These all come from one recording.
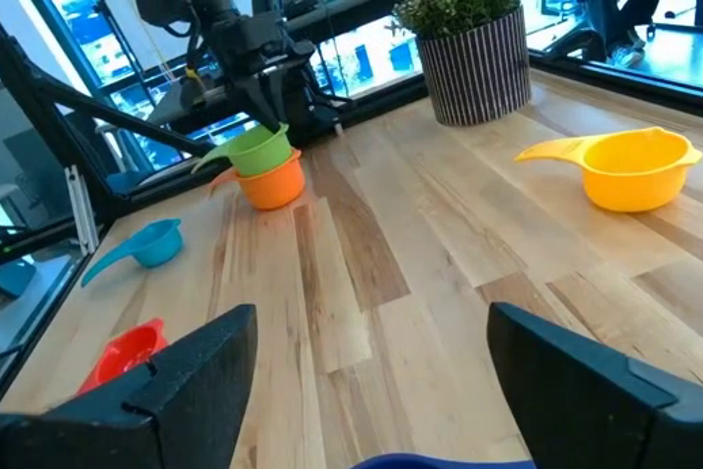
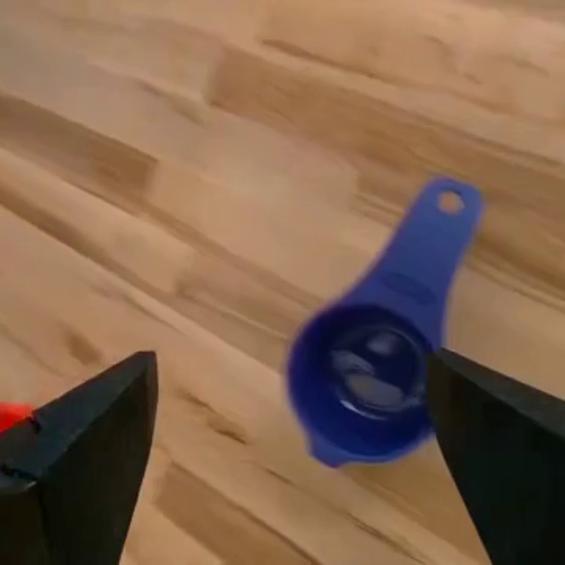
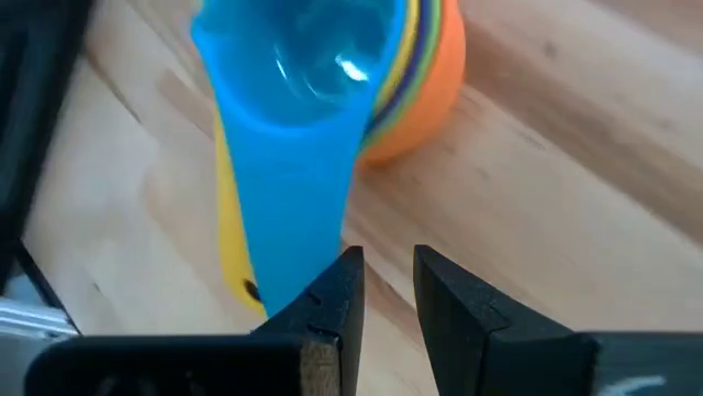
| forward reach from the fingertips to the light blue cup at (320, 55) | 4.9 cm |
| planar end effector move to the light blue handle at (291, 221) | left by 3.1 cm, then up by 1.1 cm |
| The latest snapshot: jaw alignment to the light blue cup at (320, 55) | left by 2.5 cm, then up by 5.9 cm |
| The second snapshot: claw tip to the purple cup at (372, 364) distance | 15.7 cm |
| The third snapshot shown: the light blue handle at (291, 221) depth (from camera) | 10.9 cm |
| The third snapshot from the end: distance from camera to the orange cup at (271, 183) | 53.8 cm |
